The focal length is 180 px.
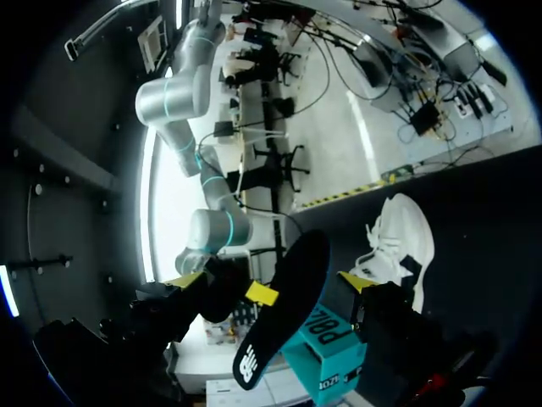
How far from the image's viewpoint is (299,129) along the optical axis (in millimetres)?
2374

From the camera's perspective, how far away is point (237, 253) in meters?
3.025

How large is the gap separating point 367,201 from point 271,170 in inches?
72.75

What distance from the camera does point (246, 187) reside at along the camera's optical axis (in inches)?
87.27

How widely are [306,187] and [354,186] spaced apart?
88.9 centimetres

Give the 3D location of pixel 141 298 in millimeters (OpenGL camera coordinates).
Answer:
(-58, -40, -56)

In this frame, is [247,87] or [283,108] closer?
[283,108]

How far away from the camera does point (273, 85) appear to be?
3230mm

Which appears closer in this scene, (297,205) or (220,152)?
(297,205)

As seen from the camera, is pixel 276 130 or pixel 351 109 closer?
pixel 351 109

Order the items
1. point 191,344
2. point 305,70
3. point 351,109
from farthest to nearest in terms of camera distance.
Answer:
point 191,344 > point 305,70 > point 351,109

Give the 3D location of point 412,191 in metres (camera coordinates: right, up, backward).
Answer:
(0.281, 0.034, -0.277)

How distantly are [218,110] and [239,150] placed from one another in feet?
3.617

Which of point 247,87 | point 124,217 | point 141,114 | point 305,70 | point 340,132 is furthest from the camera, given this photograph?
point 247,87

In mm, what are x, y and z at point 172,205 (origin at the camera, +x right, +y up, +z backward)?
(-1815, 46, -2919)

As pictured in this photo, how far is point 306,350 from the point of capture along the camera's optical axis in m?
0.635

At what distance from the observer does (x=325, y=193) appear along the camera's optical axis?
1903 mm

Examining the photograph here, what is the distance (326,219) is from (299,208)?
1.978 meters

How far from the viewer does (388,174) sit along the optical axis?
1062 mm

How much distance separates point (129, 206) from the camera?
238.0 cm

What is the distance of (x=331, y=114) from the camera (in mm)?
1627

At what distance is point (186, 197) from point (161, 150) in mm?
1165

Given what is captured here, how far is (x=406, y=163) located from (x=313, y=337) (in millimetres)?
1102
